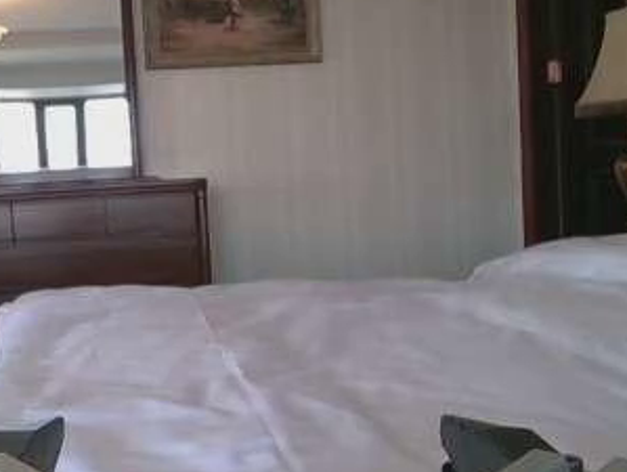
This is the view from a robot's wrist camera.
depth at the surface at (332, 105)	385 centimeters
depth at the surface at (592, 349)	94 centimeters
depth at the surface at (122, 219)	316 centimeters
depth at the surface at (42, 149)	351 centimeters
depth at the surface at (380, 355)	94 centimeters
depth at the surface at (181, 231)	322 centimeters
